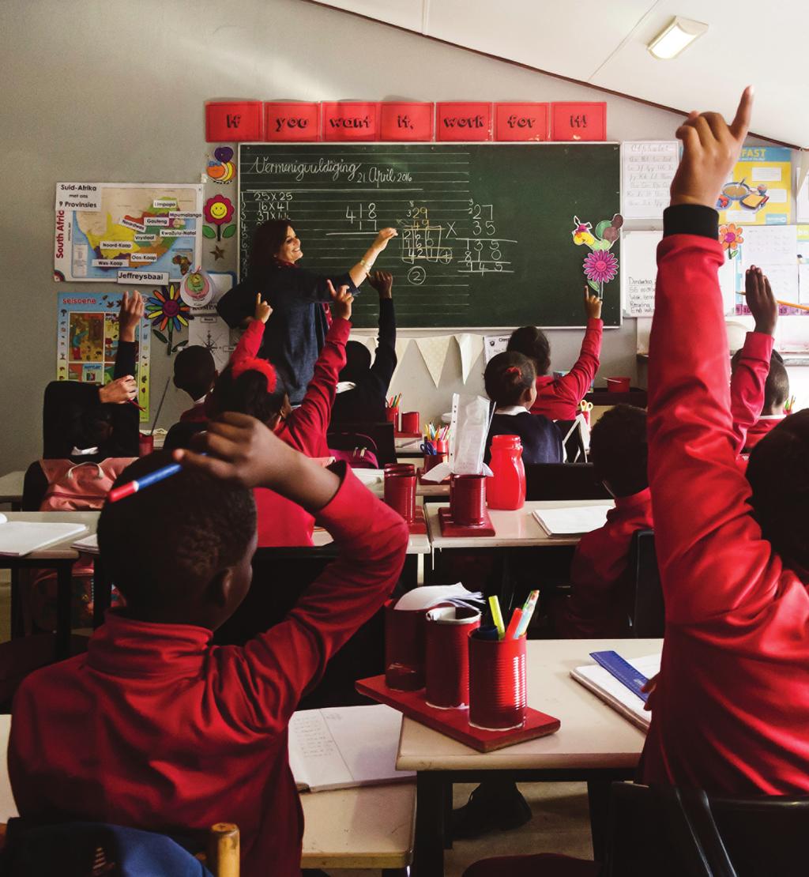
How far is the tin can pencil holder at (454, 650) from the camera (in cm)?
127.4
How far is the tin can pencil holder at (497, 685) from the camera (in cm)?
120.8
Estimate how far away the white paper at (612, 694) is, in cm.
137.5
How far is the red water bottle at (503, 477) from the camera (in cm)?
291.4
